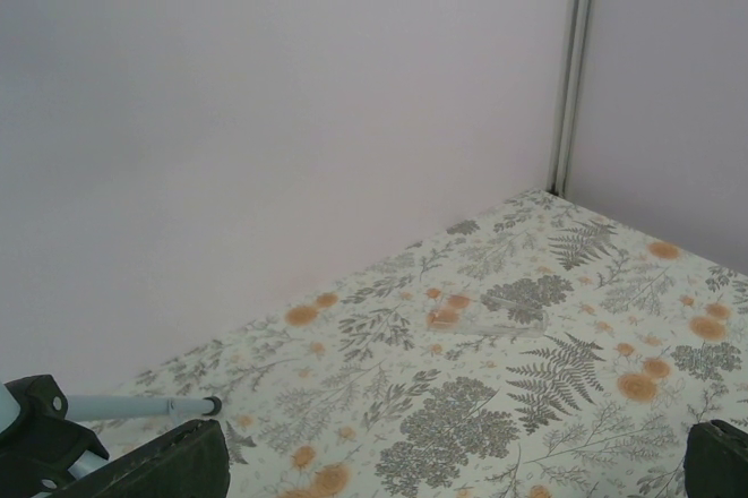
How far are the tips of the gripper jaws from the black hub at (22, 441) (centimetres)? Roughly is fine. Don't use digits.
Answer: Eighteen centimetres.
